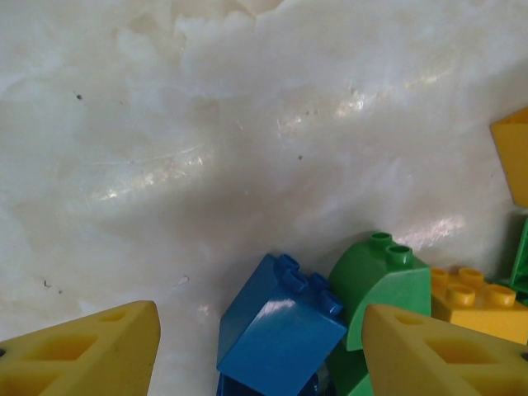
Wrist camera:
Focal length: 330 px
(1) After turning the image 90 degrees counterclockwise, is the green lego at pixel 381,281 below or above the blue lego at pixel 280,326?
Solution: Above
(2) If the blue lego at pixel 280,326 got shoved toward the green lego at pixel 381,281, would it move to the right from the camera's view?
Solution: Yes
